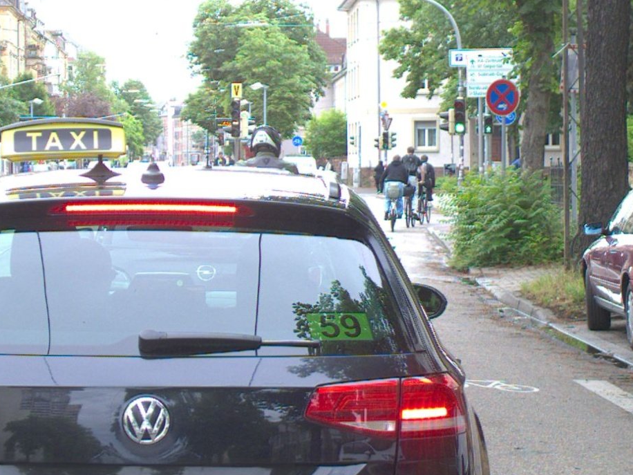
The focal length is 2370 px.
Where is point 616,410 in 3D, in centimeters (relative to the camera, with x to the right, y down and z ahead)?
(195, 111, 1544)

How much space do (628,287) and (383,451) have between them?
52.3ft

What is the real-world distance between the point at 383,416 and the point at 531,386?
37.2ft

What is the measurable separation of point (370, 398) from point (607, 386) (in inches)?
463

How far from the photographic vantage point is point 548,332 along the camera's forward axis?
22.4 metres

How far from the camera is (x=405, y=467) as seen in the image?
5.55 metres

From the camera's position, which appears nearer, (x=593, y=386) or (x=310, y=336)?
(x=310, y=336)

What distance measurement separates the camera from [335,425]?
5.58 meters

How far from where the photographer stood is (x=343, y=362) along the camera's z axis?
219 inches

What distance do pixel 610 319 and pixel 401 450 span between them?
17.3m

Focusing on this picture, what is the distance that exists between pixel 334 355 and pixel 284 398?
16 cm

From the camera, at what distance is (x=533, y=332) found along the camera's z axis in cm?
2224

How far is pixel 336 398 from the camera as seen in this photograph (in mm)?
5553

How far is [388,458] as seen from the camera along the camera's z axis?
5536 mm

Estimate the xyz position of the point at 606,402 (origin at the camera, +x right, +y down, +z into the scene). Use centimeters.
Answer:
(194, 109, 1594)

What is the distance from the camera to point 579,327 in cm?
2326

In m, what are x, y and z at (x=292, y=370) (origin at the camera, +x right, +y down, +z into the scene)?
(-0.06, 0.31, 5.55)

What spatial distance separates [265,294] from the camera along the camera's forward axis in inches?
222

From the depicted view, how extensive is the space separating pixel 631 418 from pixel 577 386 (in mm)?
2129
